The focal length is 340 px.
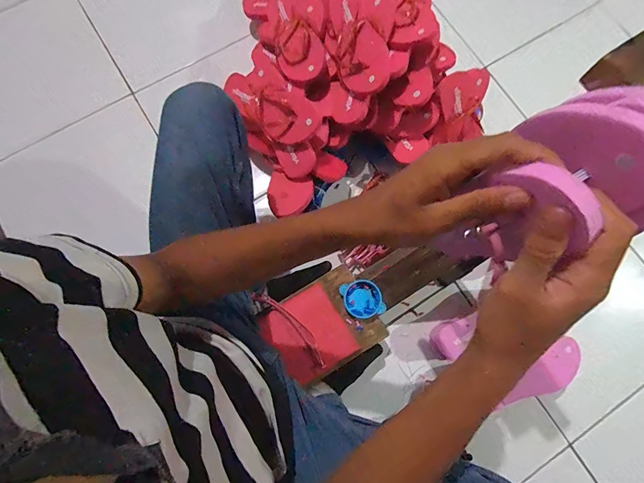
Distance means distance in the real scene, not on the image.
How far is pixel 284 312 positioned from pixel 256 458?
12.07 inches

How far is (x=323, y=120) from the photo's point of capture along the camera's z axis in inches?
26.70

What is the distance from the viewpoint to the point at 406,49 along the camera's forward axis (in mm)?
622

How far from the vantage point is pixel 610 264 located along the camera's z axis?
210mm

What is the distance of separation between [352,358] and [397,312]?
0.538 feet

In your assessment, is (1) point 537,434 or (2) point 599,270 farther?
(1) point 537,434

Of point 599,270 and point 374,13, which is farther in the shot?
point 374,13

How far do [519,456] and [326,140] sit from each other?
762 millimetres

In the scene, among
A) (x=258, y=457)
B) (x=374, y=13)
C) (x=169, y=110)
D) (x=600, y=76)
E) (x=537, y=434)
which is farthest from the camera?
(x=537, y=434)

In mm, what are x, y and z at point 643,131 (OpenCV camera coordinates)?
(204, -70, 215)

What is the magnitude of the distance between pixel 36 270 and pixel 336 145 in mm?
587

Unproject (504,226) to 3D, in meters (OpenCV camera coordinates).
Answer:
(0.124, -0.010, 0.230)

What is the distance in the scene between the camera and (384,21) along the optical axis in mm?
625

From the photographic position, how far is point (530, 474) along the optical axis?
67.3 cm

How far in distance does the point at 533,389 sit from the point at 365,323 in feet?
1.17

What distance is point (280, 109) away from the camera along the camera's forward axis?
66.2cm

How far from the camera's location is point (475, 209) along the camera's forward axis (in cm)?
23.6

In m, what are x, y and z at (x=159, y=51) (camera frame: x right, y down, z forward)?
(-0.437, -0.511, 0.909)

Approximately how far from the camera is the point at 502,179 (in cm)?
21.9

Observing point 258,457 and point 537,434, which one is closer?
point 258,457

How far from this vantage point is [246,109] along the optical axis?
697 mm

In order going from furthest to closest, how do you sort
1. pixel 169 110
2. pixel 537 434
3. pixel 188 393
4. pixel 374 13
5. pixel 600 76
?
pixel 537 434, pixel 374 13, pixel 169 110, pixel 188 393, pixel 600 76

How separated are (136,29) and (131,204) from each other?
2.002 ft
